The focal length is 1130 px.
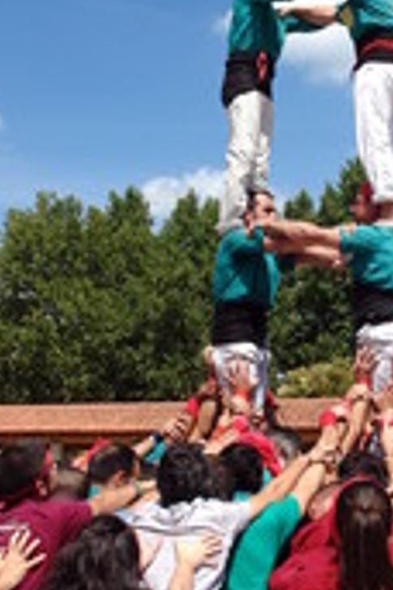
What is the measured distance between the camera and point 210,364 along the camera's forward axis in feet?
31.8

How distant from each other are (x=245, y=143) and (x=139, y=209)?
27.9 meters

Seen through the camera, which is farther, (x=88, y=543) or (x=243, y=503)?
(x=243, y=503)

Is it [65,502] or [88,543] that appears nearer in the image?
[88,543]

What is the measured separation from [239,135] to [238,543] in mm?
6670

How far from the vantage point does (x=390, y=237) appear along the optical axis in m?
8.95

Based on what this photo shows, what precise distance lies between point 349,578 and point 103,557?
667 millimetres

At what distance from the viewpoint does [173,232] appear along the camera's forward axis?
3702 cm

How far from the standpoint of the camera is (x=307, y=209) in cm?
3549

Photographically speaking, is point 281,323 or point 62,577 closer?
point 62,577

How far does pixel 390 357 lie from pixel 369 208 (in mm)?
1320

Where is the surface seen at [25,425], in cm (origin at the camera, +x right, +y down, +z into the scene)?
(-384, 291, 2649)

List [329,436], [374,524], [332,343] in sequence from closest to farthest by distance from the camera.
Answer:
[374,524], [329,436], [332,343]

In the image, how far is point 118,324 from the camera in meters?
33.2

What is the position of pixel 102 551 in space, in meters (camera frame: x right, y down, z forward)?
(-0.25, 0.68, 3.15)

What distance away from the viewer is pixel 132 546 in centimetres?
320

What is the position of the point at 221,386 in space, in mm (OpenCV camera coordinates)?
(215, 757, 9599)

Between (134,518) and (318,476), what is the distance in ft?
2.23

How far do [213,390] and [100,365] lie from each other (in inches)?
938

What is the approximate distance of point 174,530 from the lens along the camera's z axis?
3.62 meters

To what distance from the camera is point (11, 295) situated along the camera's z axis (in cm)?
3522

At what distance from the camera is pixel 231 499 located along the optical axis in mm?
4004

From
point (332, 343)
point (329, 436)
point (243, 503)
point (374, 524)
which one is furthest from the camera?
point (332, 343)
